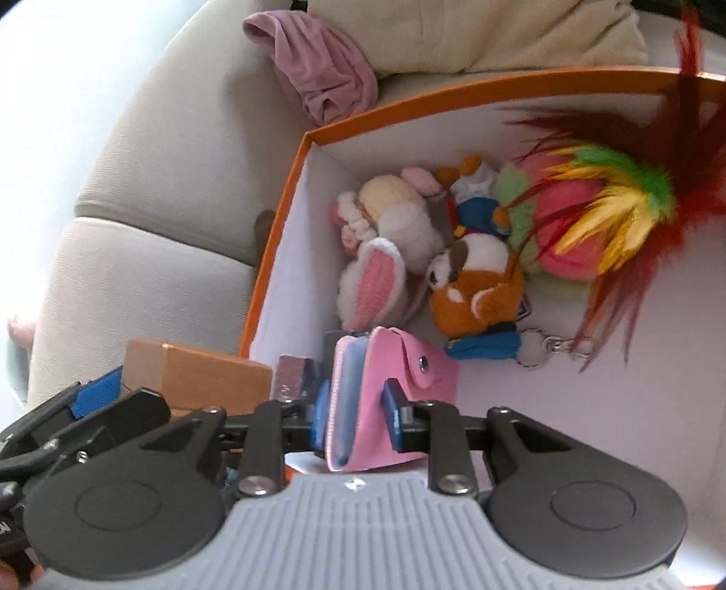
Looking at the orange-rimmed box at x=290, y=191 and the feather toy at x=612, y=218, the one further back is the orange-rimmed box.
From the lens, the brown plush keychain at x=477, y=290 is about 0.173 meters away.
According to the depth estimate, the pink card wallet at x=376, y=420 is 0.125 meters from the camera.
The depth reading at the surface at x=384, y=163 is 0.226 meters.
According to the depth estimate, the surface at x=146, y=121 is 0.319 meters from the camera.
